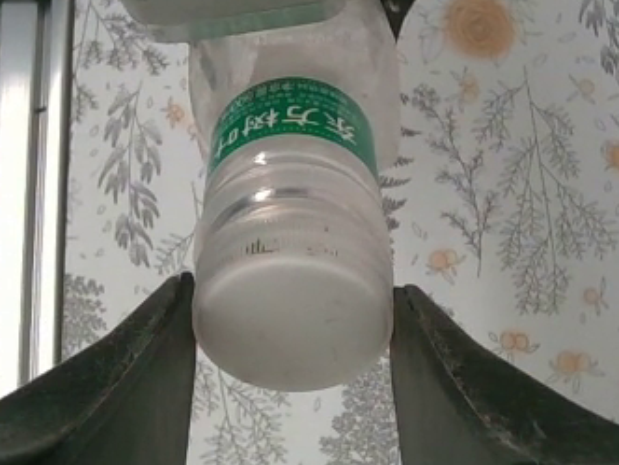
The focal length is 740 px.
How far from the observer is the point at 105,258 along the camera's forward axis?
0.421m

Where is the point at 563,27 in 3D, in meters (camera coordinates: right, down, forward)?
(0.165, -0.133, 0.470)

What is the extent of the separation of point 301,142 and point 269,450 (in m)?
0.290

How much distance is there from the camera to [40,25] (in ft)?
1.460

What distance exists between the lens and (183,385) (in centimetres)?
13.0

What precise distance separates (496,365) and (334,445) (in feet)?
1.076

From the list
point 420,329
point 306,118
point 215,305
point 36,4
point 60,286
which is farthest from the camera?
point 36,4

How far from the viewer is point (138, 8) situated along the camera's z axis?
126mm

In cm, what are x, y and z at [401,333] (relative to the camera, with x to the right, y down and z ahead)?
(1.7, 1.8, 13.4)

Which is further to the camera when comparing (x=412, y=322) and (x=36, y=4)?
(x=36, y=4)

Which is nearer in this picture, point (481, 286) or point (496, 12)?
point (481, 286)

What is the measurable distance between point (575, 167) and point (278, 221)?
0.358 meters

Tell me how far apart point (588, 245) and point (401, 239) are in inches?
4.50

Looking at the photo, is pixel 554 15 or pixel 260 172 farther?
pixel 554 15

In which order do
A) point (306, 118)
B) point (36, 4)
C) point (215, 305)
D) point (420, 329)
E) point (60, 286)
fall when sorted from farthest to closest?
point (36, 4), point (60, 286), point (306, 118), point (215, 305), point (420, 329)

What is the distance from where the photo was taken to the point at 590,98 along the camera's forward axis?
46.2 cm

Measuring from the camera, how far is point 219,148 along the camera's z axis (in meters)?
0.169

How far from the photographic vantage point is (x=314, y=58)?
0.183 meters

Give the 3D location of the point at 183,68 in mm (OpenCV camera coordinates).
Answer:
(-77, -100, 444)

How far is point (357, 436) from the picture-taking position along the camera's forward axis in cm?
41.5

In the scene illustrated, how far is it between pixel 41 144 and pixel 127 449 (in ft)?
1.240

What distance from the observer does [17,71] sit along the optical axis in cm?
43.6

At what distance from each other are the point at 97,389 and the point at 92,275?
34.3 centimetres
